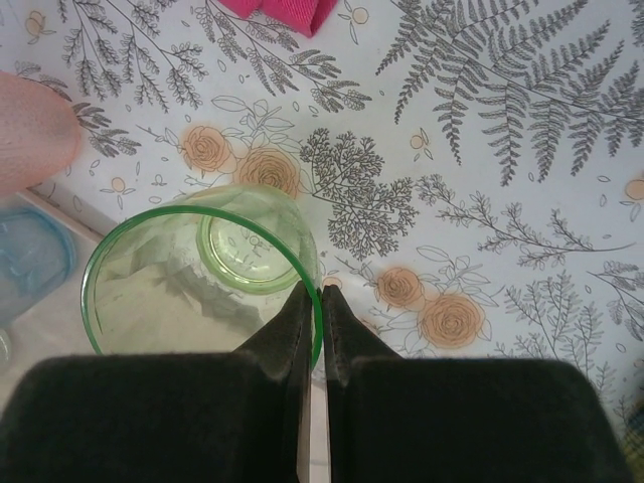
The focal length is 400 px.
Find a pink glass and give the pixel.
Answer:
[30, 126]

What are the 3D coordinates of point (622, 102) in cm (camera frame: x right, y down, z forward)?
(15.8, -7.3, 20.7)

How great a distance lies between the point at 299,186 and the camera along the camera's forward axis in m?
0.240

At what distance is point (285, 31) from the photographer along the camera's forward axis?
0.216m

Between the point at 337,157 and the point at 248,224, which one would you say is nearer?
the point at 248,224

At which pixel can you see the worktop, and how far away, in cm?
[503, 151], 22.1 cm

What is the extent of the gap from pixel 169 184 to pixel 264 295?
102 millimetres

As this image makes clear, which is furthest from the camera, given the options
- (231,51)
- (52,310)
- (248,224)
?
(52,310)

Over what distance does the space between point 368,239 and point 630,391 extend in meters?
0.199

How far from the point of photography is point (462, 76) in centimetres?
21.2

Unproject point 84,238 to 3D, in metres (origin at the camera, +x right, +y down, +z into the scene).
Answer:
(-0.162, -0.001, 0.265)

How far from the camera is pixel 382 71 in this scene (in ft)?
0.709

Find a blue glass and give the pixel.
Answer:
[25,257]

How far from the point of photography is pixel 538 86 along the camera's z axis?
20.9 cm

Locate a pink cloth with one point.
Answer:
[287,10]

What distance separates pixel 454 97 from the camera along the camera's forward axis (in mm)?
216

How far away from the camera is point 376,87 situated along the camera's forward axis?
0.717ft

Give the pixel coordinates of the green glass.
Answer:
(191,282)

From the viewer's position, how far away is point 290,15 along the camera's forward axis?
0.654 feet

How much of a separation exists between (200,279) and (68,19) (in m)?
0.174

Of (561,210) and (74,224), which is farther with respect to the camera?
(74,224)

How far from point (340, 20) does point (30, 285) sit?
23.1 centimetres
